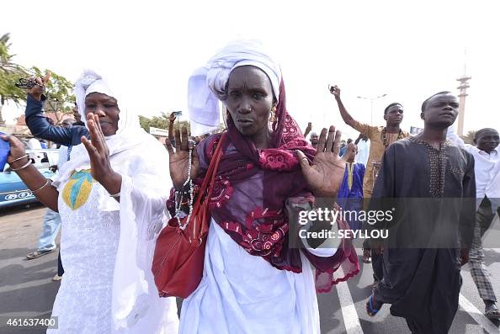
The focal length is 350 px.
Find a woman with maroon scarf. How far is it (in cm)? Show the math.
Position in the image: (258, 203)
Opposite edges: (243, 41), (271, 331)
Apparent span = √((271 − 243)² + (331 − 41)²) = 291 px
Real span ≈ 87.9 cm
Depth = focal length × real span ÷ apparent span = 350 × 87.9 ÷ 291 = 105.7 cm
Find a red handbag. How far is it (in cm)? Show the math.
Position in the image: (185, 243)
Opposite edges: (167, 295), (224, 134)
Apparent span = √((224 − 167)² + (295 − 134)²) = 171 px
Real span ≈ 52.4 cm
Depth = focal length × real span ÷ apparent span = 350 × 52.4 ÷ 171 = 107.3 cm
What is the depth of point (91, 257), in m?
1.271
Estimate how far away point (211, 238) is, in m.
1.104
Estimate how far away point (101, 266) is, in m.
1.280
